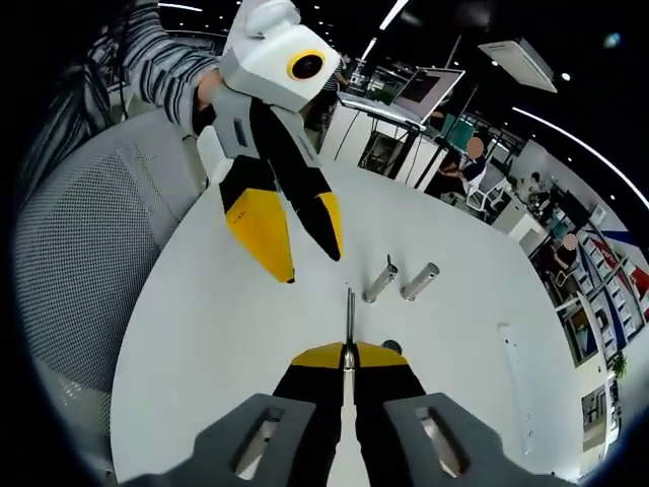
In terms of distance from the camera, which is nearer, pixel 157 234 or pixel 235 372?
pixel 235 372

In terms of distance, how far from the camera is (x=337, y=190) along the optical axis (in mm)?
430

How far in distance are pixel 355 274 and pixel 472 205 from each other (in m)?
2.44

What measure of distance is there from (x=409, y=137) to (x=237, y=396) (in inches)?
35.14

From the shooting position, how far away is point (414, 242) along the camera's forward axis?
397 mm

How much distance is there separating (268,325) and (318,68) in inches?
9.01

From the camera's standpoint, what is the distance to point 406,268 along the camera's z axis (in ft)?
1.10

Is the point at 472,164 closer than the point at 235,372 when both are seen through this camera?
No

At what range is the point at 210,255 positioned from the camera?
0.744ft

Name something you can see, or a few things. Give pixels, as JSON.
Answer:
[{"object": "thin cotter pin", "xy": [351, 310]}]

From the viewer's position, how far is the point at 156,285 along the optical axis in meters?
0.17

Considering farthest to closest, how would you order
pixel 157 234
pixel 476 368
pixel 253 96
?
pixel 476 368, pixel 157 234, pixel 253 96

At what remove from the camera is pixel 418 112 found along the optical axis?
536mm

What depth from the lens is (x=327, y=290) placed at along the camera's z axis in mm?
255

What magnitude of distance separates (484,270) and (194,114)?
59.4 cm

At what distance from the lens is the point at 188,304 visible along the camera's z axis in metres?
0.18

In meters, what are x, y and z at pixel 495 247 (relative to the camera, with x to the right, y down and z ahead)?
(0.527, -0.004, 0.579)

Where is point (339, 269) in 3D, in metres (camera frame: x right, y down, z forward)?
(0.002, 0.028, 0.285)
